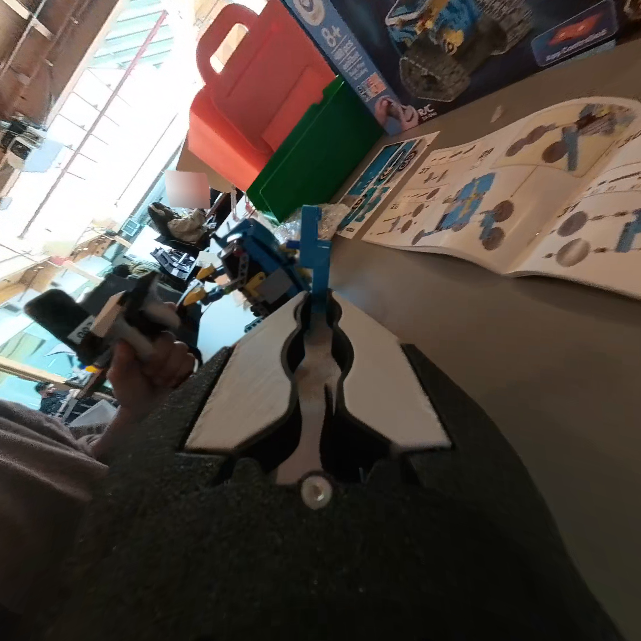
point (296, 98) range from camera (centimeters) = 59.0
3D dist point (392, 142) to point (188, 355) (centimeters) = 44.0
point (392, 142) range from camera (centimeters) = 42.1
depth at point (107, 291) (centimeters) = 181.2
